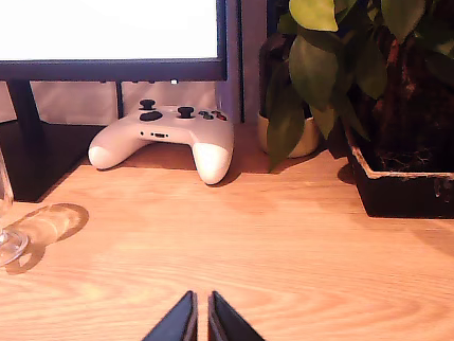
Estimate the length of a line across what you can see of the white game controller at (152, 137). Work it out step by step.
True size ≈ 14.7 cm
Opposite edges: (102, 131), (232, 149)
Size in the image = √((232 - 102)² + (149 - 131)²) = 131 px
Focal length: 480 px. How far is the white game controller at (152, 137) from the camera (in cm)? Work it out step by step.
Distance from the camera = focal length · true size / size in the image = 480 · 14.7 / 131 = 53.9 cm
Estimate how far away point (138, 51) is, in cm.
41.9
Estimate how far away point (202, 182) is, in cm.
48.4
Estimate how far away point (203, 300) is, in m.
0.124
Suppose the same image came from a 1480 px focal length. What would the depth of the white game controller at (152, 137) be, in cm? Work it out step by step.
Distance from the camera = focal length · true size / size in the image = 1480 · 14.7 / 131 = 166.1 cm
